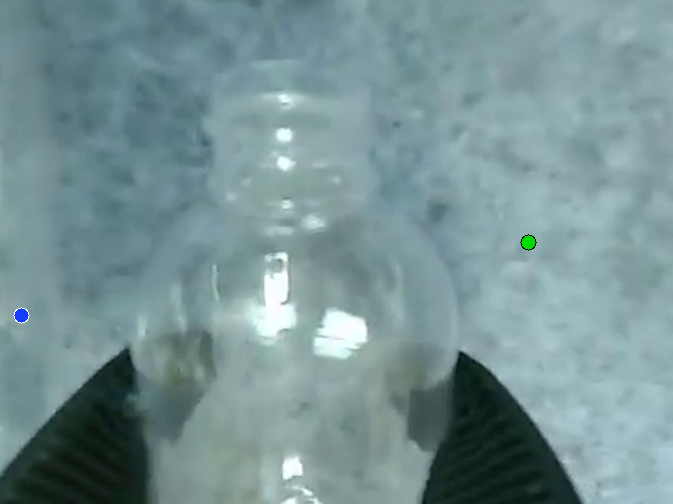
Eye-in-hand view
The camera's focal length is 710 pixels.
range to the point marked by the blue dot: 4.9 in.
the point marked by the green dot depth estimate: 4.4 in.
